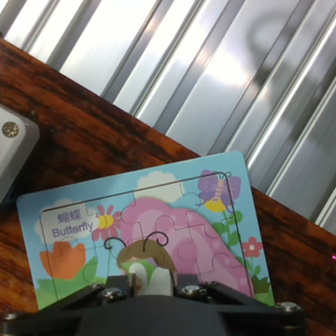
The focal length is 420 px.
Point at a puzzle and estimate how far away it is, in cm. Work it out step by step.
Pixel: (175, 231)
Endpoints: (32, 272), (257, 226)
Apparent size = √((257 - 32)² + (272 - 226)²) = 230 px
True size ≈ 14.7 cm
Depth = focal length × true size / apparent size = 420 × 14.7 / 230 = 26.8 cm
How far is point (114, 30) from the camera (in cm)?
27.4
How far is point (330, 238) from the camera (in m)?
0.281
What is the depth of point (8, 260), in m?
0.270
